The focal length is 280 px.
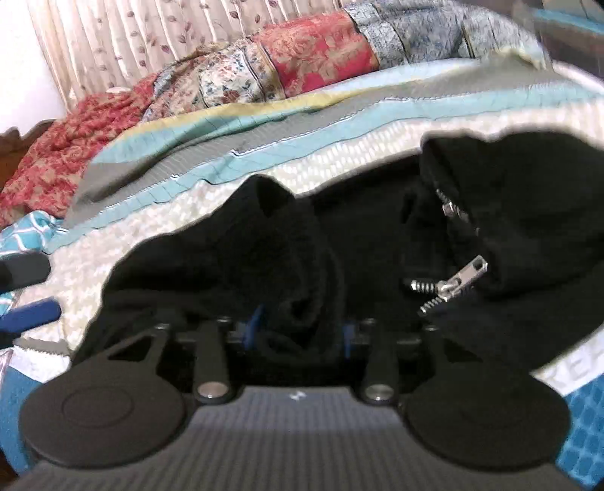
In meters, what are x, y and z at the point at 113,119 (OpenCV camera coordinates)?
(-0.663, -0.450, 0.796)

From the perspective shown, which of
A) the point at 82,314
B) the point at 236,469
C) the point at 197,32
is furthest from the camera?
the point at 197,32

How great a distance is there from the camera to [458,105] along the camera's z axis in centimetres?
32.0

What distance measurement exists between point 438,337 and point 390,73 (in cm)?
56.1

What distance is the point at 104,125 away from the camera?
79.0 cm

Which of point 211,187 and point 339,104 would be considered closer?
point 211,187

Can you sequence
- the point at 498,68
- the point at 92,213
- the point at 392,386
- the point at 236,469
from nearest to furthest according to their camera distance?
1. the point at 236,469
2. the point at 392,386
3. the point at 498,68
4. the point at 92,213

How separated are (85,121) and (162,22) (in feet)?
1.88

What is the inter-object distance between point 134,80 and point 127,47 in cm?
19.3

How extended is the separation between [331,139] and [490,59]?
17.29 inches

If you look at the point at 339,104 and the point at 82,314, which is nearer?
the point at 82,314

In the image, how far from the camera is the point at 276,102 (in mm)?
520

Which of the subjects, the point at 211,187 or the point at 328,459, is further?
the point at 211,187

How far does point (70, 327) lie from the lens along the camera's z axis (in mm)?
235

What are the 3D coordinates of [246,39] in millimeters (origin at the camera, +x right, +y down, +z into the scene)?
(-160, -668, 738)

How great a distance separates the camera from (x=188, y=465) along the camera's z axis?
3.3 cm

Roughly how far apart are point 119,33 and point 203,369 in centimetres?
156.3

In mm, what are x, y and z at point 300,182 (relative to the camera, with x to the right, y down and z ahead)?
(6, -66, 302)

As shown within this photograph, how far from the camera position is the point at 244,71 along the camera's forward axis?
20.89 inches

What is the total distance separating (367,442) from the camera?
1.59 inches

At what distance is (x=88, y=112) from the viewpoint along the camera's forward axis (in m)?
0.82

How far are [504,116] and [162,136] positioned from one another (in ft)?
2.19

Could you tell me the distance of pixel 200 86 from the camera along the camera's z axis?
0.56m
